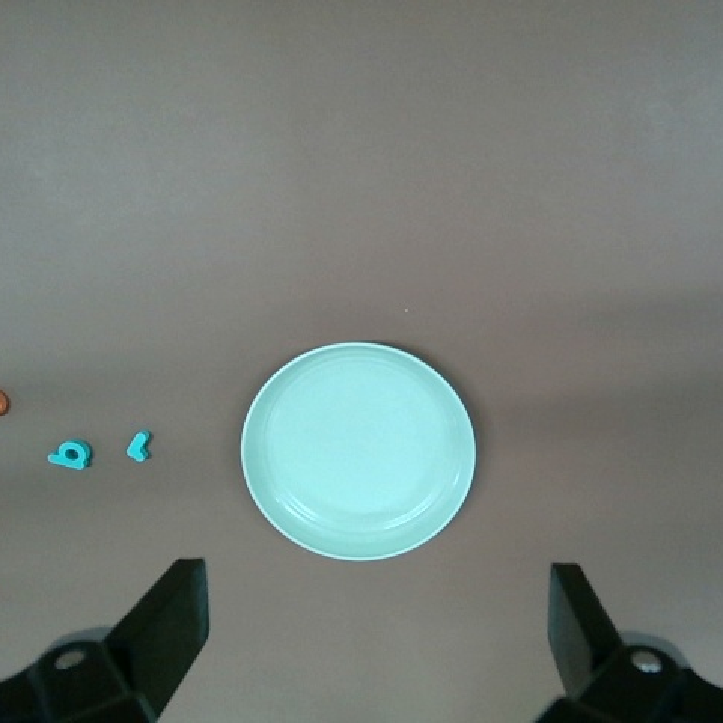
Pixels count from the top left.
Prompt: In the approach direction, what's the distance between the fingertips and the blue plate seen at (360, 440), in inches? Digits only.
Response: 13.7

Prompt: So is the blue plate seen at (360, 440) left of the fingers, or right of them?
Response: left

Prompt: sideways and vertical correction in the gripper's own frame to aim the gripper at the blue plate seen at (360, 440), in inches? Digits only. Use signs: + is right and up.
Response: [-1.6, -1.9]

